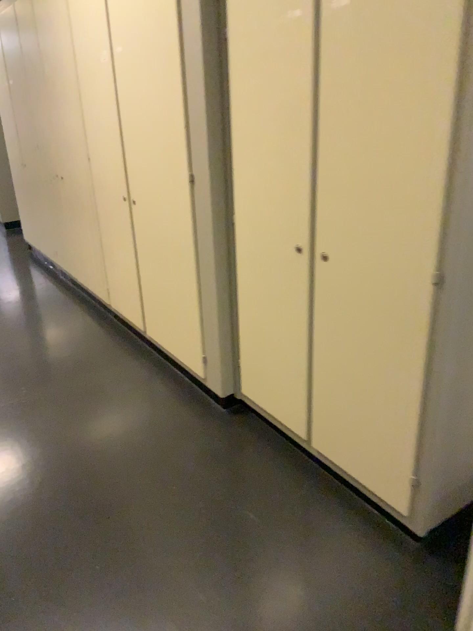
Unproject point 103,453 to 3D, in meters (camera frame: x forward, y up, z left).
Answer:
(2.33, -0.64, 0.59)

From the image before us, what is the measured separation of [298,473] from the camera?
2150 millimetres

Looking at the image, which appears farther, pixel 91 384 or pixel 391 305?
pixel 91 384

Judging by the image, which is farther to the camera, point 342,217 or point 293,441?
point 293,441

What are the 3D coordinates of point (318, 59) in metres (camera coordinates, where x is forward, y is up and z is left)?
(1.59, 0.76, -0.25)

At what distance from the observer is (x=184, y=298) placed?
2.61 meters

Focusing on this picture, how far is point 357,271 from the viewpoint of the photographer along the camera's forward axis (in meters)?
1.68

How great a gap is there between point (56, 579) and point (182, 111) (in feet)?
5.95

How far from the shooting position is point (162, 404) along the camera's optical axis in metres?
2.69

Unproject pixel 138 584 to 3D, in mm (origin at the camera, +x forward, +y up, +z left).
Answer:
(1689, -889, 315)

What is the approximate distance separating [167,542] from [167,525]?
8cm

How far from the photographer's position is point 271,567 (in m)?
1.73

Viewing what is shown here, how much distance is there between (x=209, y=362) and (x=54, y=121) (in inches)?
92.5

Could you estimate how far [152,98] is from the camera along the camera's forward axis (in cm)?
239

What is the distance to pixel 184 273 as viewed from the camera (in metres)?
2.54

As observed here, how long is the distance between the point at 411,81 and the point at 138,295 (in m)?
2.16

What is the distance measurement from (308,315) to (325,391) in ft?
0.97

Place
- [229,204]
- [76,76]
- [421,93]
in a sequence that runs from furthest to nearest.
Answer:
[76,76] > [229,204] > [421,93]

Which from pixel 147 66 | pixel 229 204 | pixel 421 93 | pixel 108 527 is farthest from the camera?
pixel 147 66

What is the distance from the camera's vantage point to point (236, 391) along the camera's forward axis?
8.28 ft

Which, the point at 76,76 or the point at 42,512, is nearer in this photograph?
the point at 42,512

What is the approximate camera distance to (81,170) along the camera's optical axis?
3.54 metres

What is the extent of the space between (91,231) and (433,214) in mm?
2729
